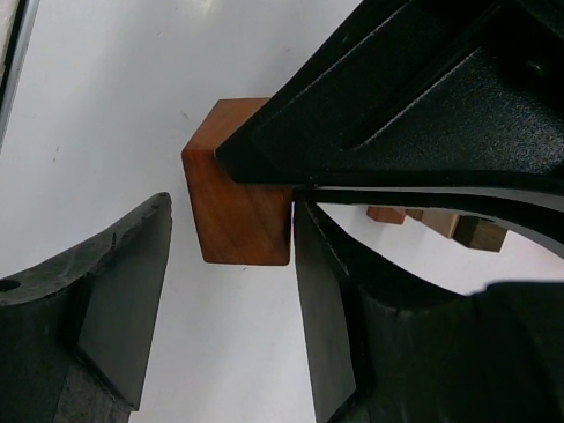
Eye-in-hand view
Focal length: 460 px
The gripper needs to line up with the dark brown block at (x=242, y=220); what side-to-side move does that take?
Right by 4 millimeters.
